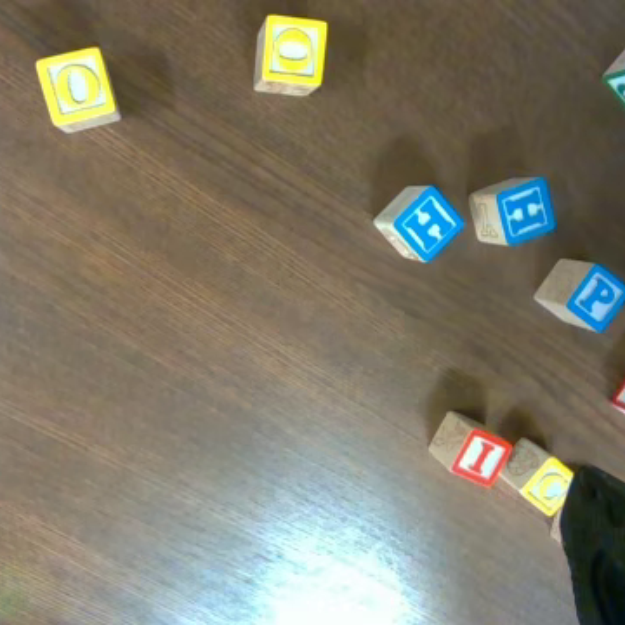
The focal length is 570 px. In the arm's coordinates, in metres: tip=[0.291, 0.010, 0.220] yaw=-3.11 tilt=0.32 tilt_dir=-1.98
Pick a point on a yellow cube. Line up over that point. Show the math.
Yellow cube: pixel (75, 84)
Going straight down, the gripper lands at: (195, 304)
Error right in the picture ≈ -0.056 m
Error up in the picture ≈ 0.110 m
Picture right, in the arm's axes = (cos(yaw), sin(yaw)) = (cos(-3.11), sin(-3.11)) = (-1.000, -0.032)
Picture up, in the arm's axes = (-sin(yaw), cos(yaw)) = (0.032, -1.000)
Move = error right × picture right + error up × picture up = -0.056 × (-1.000, -0.032) + 0.110 × (0.032, -1.000) = (0.060, -0.108) m
Goal = tip + move = (0.291, 0.010) + (0.060, -0.108) = (0.351, -0.098) m
Length of the move = √(0.060² + (-0.108)²) = 0.124 m
Lined up before moving (within 0.02 m)? 0.124 ≥ 0.02, so no
